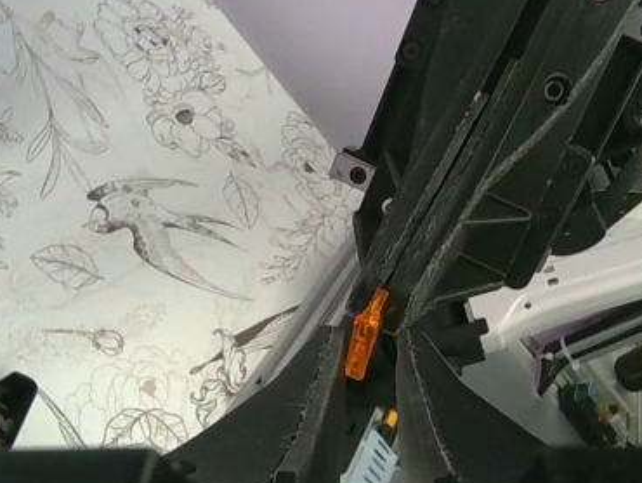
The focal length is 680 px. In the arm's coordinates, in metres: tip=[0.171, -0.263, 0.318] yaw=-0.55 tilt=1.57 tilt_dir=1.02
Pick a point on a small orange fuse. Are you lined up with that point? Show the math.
Small orange fuse: pixel (370, 322)
Going straight down, the gripper lands at: (348, 341)
Offset right in the picture ~ 0.002 m
Offset up in the picture ~ 0.004 m
Picture right, in the arm's axes = (cos(yaw), sin(yaw)) = (cos(-0.55), sin(-0.55)) = (0.853, -0.523)
Picture up, in the arm's axes = (-sin(yaw), cos(yaw)) = (0.523, 0.853)
Move = offset right * picture right + offset up * picture up = 0.002 * (0.853, -0.523) + 0.004 * (0.523, 0.853) = (0.004, 0.002) m
New position = tip + move = (0.171, -0.263) + (0.004, 0.002) = (0.175, -0.261) m
Distance to move = sqrt(0.004**2 + 0.002**2) = 0.004 m
Lined up (within 0.02 m)? 0.004 < 0.02, so yes
